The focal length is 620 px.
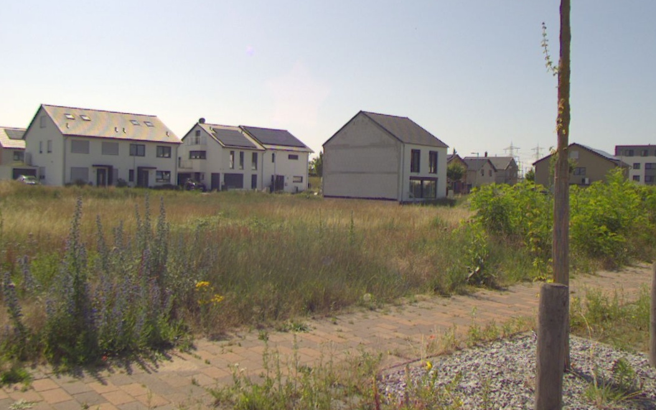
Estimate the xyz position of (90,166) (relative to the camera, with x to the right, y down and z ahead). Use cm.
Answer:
(-2612, -407, 6670)

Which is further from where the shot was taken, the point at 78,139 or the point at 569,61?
the point at 78,139

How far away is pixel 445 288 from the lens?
8.13m

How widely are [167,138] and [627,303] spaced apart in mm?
68488

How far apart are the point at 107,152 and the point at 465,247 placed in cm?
6433

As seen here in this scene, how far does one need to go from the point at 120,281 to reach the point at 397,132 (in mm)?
60913

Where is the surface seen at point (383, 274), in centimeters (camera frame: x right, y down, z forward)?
(70, 85, 792)

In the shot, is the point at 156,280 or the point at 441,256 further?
the point at 441,256

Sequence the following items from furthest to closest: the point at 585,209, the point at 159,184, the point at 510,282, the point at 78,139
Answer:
1. the point at 159,184
2. the point at 78,139
3. the point at 585,209
4. the point at 510,282

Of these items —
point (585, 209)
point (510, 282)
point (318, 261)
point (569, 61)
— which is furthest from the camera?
point (585, 209)

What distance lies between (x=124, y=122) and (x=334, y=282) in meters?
70.5

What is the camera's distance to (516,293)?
26.9 ft

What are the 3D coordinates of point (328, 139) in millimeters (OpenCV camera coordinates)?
(-11, -7400, 72567)

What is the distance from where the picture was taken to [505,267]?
968 cm

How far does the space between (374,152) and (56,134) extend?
34.5m

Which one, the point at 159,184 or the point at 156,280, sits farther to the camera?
the point at 159,184

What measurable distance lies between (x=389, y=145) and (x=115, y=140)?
30608mm

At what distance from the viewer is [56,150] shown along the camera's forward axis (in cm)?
6564

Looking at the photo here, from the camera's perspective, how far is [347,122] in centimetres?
7023

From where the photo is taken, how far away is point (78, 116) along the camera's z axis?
6915cm

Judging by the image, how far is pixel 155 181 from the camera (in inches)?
2841

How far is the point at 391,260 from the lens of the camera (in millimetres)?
8236

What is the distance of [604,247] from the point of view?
11688 mm
